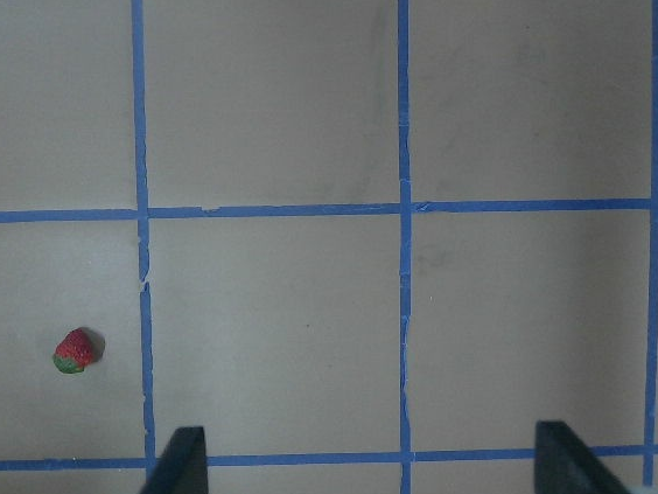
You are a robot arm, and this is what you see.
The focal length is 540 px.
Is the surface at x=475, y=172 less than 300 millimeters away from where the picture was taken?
no
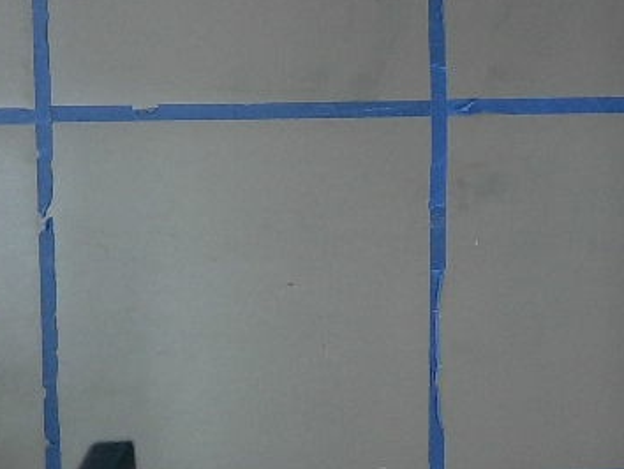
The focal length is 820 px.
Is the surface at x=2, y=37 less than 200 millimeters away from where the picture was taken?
no
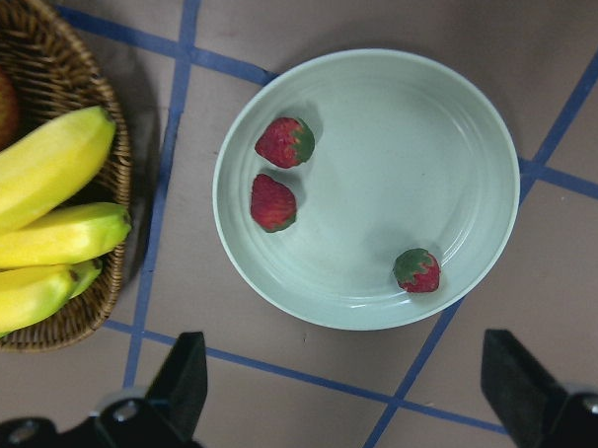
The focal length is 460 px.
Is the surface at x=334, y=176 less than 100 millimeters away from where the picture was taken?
no
